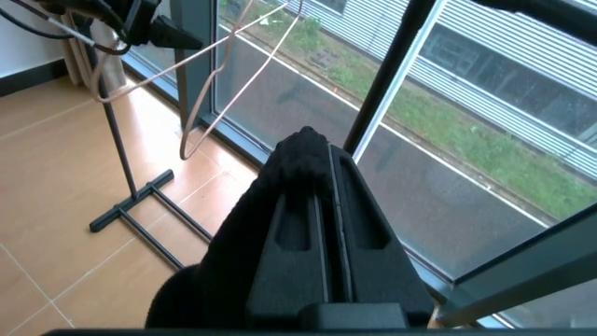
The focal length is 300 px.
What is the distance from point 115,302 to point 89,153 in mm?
745

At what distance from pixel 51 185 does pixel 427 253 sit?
1.651 meters

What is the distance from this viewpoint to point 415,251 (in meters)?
1.305

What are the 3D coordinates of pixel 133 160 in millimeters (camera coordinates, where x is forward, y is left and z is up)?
(1460, 794, 33)

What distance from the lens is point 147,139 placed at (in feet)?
5.064

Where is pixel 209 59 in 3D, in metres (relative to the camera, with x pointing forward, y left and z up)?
(1.346, 0.392, 0.480)

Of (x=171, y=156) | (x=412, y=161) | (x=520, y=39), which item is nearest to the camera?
(x=520, y=39)

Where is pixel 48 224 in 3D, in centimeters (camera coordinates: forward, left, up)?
(119.3, 99.4, -23.1)

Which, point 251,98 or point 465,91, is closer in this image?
point 465,91

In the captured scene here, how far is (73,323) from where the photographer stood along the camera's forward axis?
39.70 inches

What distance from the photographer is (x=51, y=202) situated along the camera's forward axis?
125.2cm

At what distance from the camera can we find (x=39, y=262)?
110.1 centimetres

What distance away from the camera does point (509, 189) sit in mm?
934

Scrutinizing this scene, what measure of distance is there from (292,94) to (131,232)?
0.884m

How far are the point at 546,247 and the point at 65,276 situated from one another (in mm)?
1641

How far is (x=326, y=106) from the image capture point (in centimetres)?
120.4

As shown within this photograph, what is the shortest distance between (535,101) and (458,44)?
0.244m

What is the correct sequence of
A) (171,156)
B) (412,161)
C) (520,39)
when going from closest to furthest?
1. (520,39)
2. (412,161)
3. (171,156)

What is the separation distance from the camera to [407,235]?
131.3 cm

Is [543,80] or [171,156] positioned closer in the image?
[543,80]

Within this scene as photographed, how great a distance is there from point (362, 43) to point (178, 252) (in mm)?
1052

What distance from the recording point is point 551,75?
71.7 cm
